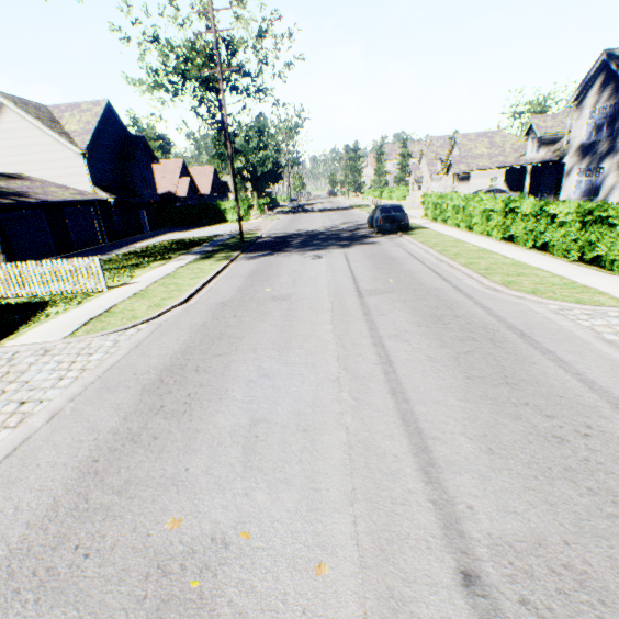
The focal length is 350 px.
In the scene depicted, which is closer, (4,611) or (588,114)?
(4,611)

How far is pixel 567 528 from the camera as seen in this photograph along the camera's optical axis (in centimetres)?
304

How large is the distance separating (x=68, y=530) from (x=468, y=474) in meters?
4.05

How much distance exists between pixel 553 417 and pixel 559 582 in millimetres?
2268

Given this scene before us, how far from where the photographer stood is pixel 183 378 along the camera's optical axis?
6027 millimetres

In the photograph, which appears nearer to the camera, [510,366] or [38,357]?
[510,366]

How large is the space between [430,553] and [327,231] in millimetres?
23836

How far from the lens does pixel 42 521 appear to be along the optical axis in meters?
3.36

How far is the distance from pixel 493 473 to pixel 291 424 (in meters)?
2.38

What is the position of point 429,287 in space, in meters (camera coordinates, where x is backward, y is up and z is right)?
(-10.39, 0.63, 3.48)

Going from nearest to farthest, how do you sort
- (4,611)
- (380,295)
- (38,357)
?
(4,611)
(38,357)
(380,295)

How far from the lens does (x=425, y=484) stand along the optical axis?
11.7 ft

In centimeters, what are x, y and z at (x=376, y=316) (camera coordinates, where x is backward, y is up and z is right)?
(-827, -18, 157)

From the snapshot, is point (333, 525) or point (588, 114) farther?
point (588, 114)

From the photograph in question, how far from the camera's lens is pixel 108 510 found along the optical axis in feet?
11.3

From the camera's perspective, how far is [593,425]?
427 centimetres

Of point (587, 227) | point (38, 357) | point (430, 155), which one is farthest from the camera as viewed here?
point (430, 155)

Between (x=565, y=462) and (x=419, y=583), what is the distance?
2203 mm

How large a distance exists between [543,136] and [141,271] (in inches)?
1256

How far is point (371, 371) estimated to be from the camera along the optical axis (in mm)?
5855

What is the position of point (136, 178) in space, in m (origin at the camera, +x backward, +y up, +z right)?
(-32.57, 12.08, -16.05)

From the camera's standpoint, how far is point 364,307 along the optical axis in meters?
8.95

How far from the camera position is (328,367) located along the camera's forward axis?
610cm
